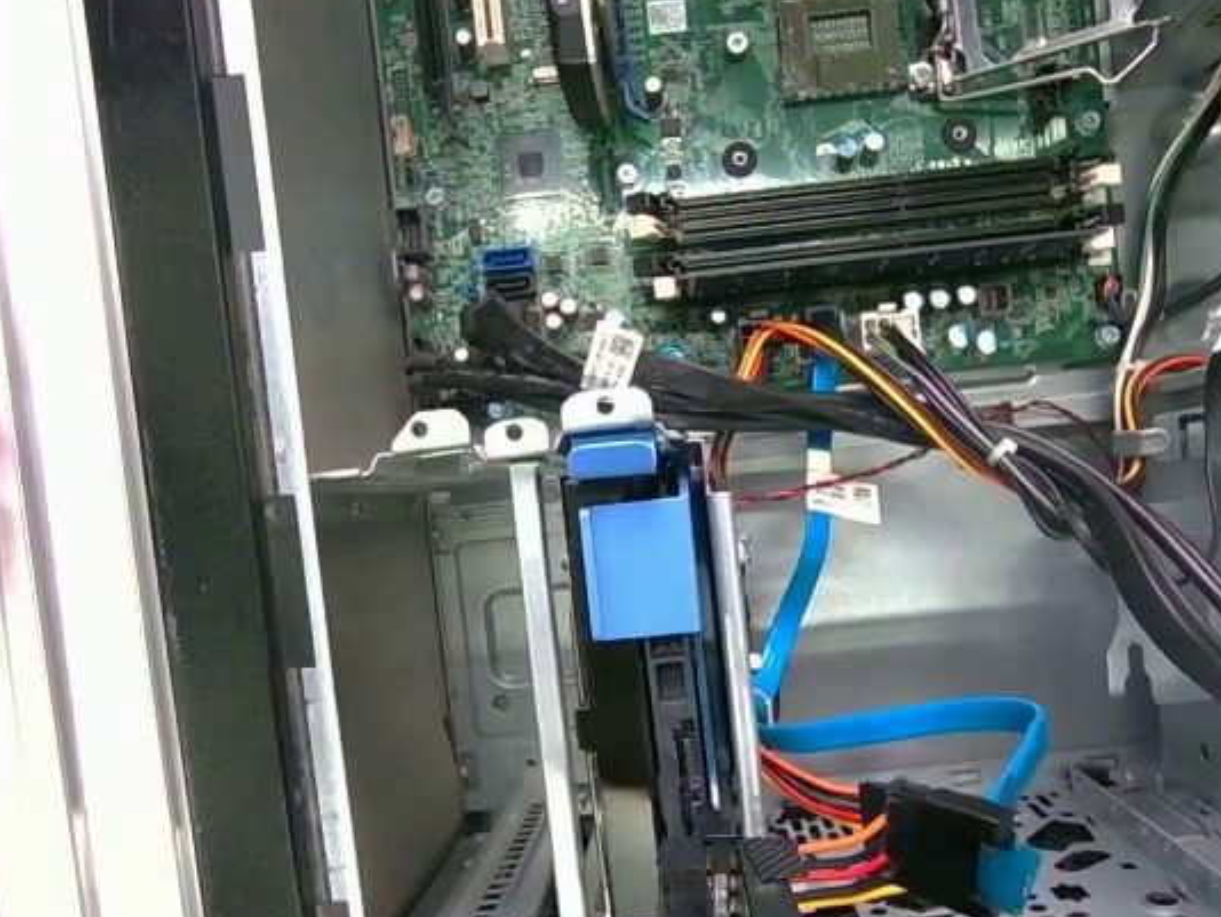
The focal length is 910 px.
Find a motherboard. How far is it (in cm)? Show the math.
Position in the image: (687, 154)
Endpoints: (389, 171), (1112, 171)
Size in pixels = 1112 - 389 = 723 px
Real size: about 24.0 cm
Distance from the camera = focal length * real size / size in pixels = 910 * 24.0 / 723 = 30.2 cm
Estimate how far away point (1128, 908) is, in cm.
23.3
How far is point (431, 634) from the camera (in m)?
0.317
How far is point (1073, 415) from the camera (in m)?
0.315
